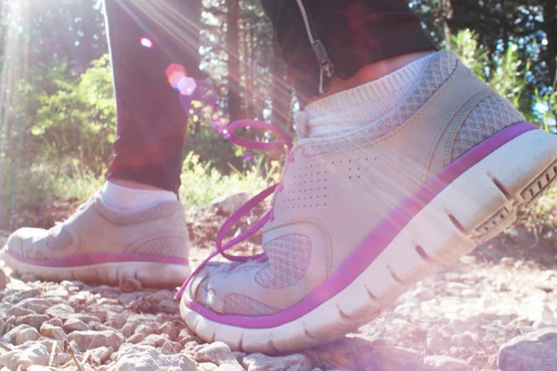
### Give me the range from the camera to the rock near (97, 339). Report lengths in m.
Roughly 0.435 metres.

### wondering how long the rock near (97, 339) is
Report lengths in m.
Roughly 0.033 metres at its longest.

